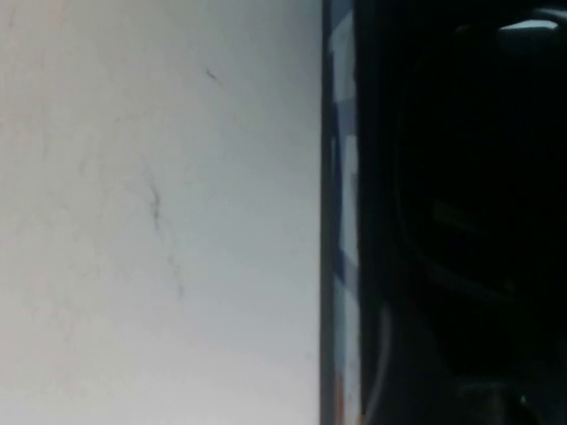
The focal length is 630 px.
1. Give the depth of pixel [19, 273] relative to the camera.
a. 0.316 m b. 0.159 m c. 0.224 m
b.
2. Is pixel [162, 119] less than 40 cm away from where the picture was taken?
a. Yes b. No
a.
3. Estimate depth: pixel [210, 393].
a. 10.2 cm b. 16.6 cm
b.
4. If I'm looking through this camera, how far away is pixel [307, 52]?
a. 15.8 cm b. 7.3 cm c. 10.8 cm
a.
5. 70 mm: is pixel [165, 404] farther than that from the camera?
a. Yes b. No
a.
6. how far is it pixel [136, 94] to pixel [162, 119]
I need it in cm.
0.9 cm
